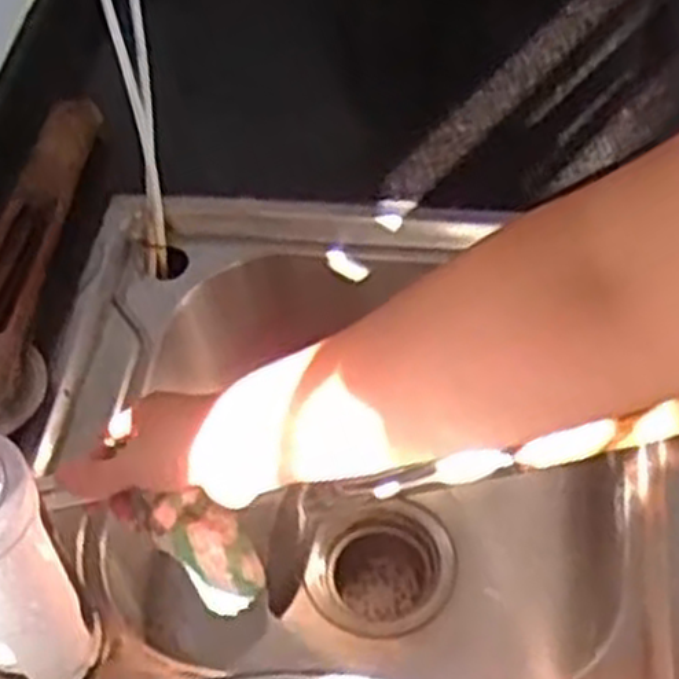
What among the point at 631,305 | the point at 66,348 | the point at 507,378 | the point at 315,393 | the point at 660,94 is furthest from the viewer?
the point at 660,94

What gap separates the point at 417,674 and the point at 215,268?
1.017 feet

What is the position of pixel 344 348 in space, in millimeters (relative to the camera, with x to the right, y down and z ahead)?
(2, 4, 510)

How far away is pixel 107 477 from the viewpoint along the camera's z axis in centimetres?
61.0

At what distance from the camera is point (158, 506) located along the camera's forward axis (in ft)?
1.91

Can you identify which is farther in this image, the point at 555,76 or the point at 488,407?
the point at 555,76

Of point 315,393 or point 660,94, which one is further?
point 660,94

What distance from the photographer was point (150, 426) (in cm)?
60.1

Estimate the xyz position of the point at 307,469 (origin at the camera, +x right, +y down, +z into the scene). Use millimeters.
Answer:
(-16, 62, 535)

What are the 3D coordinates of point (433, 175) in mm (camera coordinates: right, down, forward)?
(66, -115, 778)

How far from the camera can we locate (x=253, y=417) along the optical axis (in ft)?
1.80

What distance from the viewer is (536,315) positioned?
448 mm

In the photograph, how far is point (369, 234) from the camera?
2.516ft

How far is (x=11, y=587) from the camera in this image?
49.0 centimetres

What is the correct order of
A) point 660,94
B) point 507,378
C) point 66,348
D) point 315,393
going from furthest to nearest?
point 660,94 > point 66,348 > point 315,393 > point 507,378

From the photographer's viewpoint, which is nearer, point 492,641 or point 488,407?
point 488,407

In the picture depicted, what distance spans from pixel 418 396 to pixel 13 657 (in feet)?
0.79

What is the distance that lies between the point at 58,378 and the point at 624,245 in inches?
15.78

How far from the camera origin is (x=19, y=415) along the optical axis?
67.5cm

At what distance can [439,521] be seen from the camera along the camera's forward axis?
0.83 metres

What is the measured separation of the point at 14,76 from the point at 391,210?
285 mm

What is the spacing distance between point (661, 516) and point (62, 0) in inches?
22.97

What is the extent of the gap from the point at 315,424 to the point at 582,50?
465 mm
